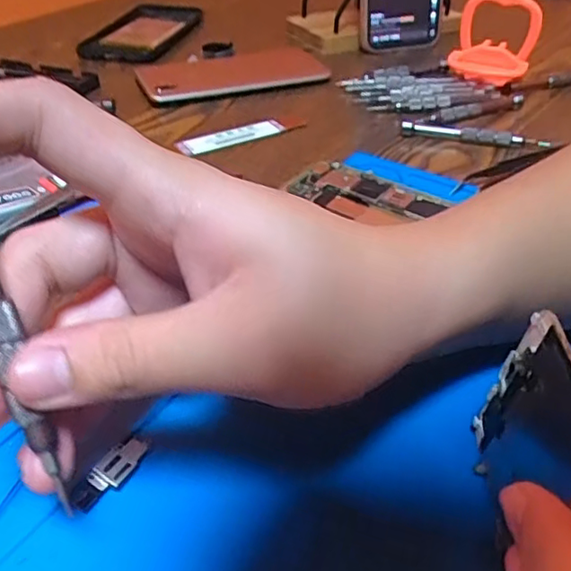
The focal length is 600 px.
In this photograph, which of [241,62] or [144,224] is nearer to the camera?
[144,224]

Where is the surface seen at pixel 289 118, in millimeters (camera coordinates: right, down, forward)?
(3, -130, 463)

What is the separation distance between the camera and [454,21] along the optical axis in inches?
24.54

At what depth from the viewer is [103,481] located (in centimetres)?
20.1

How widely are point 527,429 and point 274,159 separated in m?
0.27

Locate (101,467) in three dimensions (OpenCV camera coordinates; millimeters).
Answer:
(-63, 62, 204)

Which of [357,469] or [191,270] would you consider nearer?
[191,270]

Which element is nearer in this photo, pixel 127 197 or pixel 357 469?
pixel 127 197

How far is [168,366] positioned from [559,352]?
0.361 ft

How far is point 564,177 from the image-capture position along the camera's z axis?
0.796 ft

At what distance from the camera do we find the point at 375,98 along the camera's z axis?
18.58 inches

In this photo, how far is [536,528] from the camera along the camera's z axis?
0.454 feet

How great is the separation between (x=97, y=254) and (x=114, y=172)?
0.100 feet

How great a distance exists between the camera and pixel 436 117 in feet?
1.45

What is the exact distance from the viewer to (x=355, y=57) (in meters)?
0.58

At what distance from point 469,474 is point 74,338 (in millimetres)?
141

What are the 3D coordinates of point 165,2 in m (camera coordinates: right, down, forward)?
(-0.136, -0.323, 0.680)

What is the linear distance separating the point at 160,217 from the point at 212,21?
0.58 m

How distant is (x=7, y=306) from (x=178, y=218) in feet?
0.17

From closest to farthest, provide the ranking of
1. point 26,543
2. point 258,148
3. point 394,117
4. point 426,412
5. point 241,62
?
1. point 26,543
2. point 426,412
3. point 258,148
4. point 394,117
5. point 241,62

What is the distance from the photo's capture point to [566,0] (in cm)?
80.5

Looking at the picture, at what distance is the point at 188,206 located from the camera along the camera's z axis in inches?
6.40

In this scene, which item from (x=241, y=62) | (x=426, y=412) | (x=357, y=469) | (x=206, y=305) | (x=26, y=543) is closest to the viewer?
(x=206, y=305)
